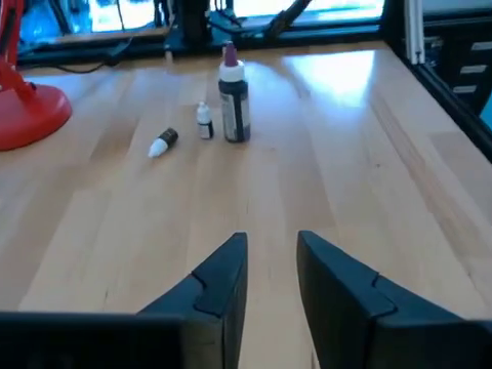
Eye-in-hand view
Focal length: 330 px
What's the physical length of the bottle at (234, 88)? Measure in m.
0.114 meters

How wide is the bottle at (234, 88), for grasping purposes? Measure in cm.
3.1 centimeters

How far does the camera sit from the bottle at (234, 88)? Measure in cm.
37.5 centimeters

